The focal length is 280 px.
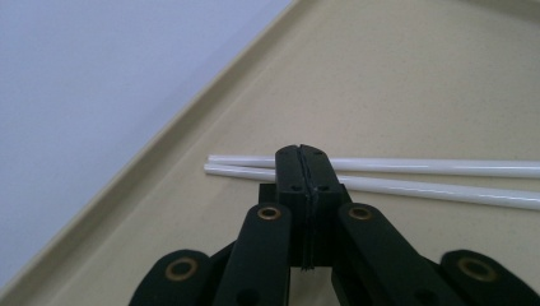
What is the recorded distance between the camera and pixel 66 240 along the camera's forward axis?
9.8 centimetres

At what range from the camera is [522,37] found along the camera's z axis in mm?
142

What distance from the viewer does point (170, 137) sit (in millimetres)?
117

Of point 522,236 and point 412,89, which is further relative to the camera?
point 412,89

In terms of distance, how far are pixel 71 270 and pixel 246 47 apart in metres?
0.118

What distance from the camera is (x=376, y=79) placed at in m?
0.135

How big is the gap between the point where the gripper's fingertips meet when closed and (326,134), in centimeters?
2.4

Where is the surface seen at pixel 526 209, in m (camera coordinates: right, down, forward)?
(0.097, 0.021, 0.104)

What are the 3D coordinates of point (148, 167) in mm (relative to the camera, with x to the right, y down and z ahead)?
(-50, 6, 113)

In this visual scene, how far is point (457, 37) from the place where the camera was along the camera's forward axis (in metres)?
0.145

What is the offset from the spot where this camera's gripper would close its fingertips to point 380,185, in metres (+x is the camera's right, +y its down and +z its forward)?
(0.034, 0.005, -0.004)

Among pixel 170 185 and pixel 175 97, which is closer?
pixel 170 185

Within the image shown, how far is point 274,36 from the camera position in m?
0.143

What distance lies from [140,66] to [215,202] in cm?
9.2

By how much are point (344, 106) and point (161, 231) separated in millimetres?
96

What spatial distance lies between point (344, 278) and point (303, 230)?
0.015 meters

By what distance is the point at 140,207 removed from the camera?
0.111 m

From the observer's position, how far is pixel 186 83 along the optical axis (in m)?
0.143

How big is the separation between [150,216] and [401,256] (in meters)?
0.092

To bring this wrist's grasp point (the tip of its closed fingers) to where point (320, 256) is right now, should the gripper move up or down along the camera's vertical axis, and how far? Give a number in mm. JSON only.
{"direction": "down", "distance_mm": 20}

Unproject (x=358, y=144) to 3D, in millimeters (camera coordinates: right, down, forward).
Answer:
(38, -4, 120)

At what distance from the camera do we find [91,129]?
5.26 inches

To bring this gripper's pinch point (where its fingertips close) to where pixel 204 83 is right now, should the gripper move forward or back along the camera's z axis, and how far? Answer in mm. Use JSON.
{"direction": "forward", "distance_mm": 29}

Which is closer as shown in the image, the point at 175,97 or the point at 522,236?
the point at 522,236

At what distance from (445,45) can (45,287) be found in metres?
0.204
